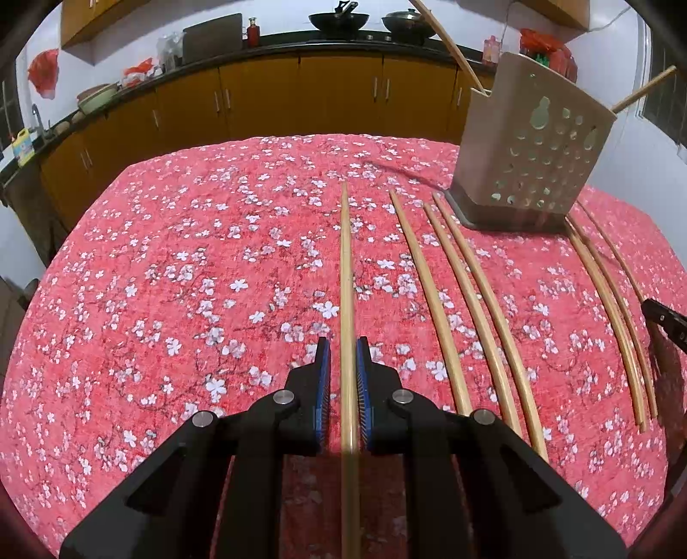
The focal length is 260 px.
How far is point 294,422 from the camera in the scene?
0.222 ft

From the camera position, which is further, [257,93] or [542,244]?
[257,93]

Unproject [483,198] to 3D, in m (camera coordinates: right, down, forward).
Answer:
(0.108, -0.062, 0.177)

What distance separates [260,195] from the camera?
0.718ft

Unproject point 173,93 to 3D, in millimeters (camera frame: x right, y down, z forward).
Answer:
(-847, -926, 874)

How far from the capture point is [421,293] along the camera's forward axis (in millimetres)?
156

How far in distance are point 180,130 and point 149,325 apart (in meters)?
1.427

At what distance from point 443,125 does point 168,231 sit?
142.9 cm

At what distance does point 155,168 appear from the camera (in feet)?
0.903

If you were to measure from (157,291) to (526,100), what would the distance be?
27.6 centimetres

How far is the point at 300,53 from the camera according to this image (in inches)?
33.69

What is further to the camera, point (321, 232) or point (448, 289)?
point (321, 232)

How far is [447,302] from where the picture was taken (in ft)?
0.498

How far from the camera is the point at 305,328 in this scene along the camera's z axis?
0.139 meters

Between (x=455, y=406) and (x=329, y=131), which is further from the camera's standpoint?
(x=329, y=131)

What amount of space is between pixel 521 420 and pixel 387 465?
0.075 metres

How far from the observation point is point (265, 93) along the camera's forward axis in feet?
3.252
